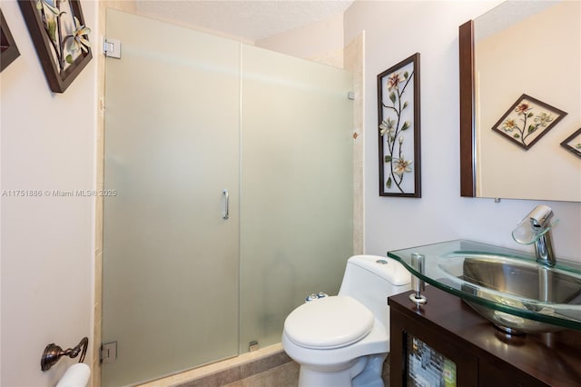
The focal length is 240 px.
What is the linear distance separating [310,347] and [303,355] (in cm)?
5

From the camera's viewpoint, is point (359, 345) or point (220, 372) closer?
point (359, 345)

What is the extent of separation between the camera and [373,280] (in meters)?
1.30

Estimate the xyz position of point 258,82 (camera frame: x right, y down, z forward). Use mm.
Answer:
(-217, -749, 1592)

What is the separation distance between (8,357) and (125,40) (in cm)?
144

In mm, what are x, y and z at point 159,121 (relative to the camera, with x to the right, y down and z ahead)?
(-749, -412, 1350)

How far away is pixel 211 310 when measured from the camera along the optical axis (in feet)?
4.85

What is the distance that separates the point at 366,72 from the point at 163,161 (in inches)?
60.2

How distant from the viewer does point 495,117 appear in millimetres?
1021

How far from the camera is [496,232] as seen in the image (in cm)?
103

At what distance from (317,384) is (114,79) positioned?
186cm

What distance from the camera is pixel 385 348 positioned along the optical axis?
112 cm

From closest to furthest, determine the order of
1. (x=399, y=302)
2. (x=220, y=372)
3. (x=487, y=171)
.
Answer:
(x=399, y=302), (x=487, y=171), (x=220, y=372)

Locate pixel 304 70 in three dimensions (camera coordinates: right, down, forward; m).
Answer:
(0.10, -0.91, 1.75)

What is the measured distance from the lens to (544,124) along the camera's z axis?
887mm

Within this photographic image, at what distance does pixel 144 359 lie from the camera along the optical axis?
1340mm

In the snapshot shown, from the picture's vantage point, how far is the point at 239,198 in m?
1.54

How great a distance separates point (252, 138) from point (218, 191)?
1.36ft

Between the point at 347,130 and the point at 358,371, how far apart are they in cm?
157

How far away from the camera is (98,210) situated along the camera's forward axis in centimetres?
120

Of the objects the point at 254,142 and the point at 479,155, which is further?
the point at 254,142

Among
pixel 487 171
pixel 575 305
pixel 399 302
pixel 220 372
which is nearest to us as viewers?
pixel 575 305

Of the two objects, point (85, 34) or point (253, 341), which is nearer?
point (85, 34)
